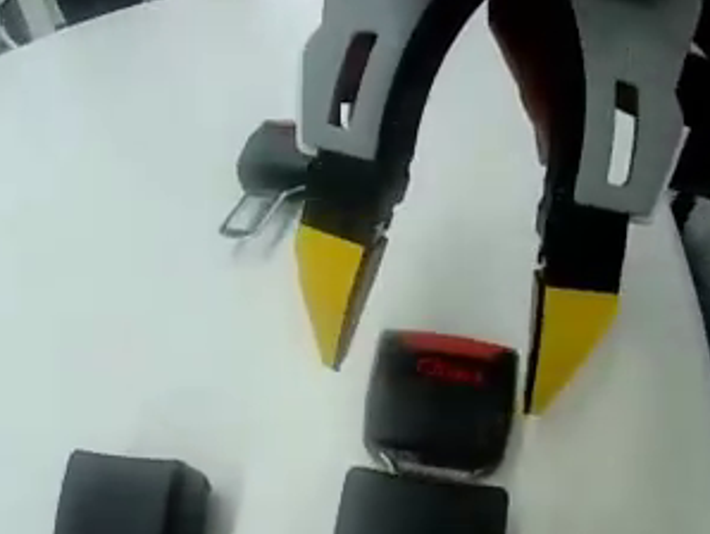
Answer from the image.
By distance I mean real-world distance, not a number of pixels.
the point at [684, 497]–the point at [46, 361] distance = 29 cm.
the point at [670, 251] / the point at [351, 523] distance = 22 cm.
est. distance the point at [458, 158] to the point at [544, 132] = 14 cm.
